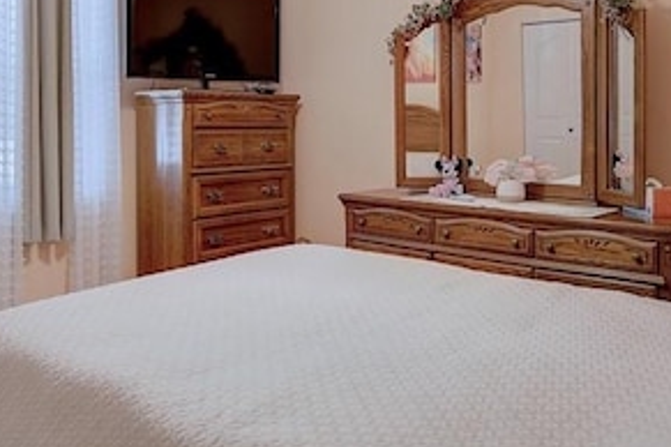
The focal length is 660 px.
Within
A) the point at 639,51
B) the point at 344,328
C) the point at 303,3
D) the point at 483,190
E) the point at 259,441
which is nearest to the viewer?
the point at 259,441

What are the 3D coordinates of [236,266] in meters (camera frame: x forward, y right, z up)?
(2.32, -0.35, -0.14)

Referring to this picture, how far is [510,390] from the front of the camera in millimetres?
1380

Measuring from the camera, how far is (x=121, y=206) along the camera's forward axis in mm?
3871

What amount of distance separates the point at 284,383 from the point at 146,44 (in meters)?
2.79

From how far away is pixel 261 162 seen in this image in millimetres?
4133

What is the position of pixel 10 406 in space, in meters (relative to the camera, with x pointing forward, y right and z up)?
(1.51, -0.75, -0.41)

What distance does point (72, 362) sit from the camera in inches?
57.5

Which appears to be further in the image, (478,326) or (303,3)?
(303,3)

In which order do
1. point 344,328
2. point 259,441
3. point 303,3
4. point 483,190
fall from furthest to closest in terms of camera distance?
point 303,3 → point 483,190 → point 344,328 → point 259,441

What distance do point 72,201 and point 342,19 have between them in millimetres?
1992

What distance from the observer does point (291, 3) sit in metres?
4.30

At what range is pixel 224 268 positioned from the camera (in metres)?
2.28

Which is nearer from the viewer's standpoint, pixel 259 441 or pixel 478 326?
pixel 259 441

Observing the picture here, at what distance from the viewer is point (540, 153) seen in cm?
340

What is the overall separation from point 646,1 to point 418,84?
1169 mm

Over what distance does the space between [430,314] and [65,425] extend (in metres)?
0.95

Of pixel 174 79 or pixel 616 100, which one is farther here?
pixel 174 79

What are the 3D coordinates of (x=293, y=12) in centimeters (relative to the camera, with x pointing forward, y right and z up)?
(430, -28, 144)

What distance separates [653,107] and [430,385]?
2.34 metres

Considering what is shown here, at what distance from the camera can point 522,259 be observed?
314 centimetres

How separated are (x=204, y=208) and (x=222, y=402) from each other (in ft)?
8.49

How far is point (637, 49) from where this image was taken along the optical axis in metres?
3.02
